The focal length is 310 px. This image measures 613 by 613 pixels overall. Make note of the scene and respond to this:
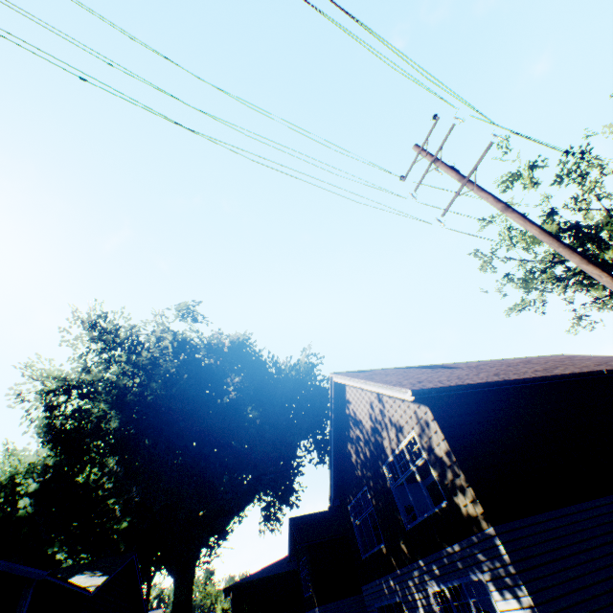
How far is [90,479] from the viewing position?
26656mm

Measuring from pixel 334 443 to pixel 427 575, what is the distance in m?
6.90

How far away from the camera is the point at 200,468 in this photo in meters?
27.1

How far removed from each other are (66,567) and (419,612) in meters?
18.0

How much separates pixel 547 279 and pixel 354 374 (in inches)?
917

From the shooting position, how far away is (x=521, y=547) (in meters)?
6.75

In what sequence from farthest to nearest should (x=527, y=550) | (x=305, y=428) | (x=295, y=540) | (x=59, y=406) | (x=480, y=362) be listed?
1. (x=305, y=428)
2. (x=295, y=540)
3. (x=59, y=406)
4. (x=480, y=362)
5. (x=527, y=550)

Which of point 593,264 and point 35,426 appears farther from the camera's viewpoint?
point 35,426

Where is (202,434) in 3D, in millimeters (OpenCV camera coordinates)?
(-8625, 10612, 25438)

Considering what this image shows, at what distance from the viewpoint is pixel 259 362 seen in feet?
105

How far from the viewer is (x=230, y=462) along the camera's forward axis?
29250mm

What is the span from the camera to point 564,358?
55.3 ft

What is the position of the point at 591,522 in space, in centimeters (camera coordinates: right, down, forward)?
(689, 522, 741)

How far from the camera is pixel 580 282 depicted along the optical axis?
76.2 ft

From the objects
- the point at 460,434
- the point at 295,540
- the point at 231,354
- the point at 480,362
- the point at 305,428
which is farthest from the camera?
the point at 231,354

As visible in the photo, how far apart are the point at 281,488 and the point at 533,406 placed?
105 feet

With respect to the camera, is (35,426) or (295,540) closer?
(35,426)

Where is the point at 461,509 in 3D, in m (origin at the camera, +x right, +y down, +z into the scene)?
(3.95, 5.18, 7.84)

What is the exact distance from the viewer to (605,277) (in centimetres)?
523

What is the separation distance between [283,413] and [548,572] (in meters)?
26.6

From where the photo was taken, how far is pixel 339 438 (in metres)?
15.9

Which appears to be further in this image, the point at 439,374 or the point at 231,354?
the point at 231,354

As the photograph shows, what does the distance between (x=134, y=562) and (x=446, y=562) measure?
1806cm
